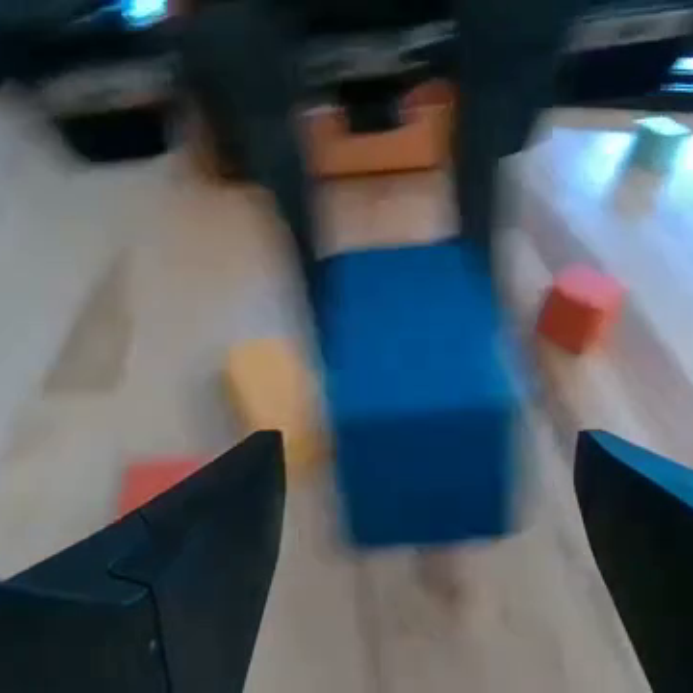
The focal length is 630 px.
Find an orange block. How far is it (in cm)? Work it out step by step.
Pixel: (584, 301)
Opposite edges: (563, 346), (598, 271)
Size in the image = √((598 − 563)² + (346 − 271)²) = 83 px
Physical size ≈ 4.2 cm
Distance from the camera = focal length × physical size / size in the image = 630 × 4.2 / 83 = 31.9 cm
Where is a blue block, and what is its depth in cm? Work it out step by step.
Pixel: (420, 397)
Opposite edges: (330, 405), (510, 386)
Size in the image = √((510 − 330)² + (405 − 386)²) = 181 px
Physical size ≈ 2.5 cm
Distance from the camera = focal length × physical size / size in the image = 630 × 2.5 / 181 = 8.7 cm
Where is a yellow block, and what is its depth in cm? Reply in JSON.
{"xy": [272, 384], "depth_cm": 25.3}
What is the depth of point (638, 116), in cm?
59.3
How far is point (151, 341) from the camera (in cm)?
28.7
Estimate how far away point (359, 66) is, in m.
0.160
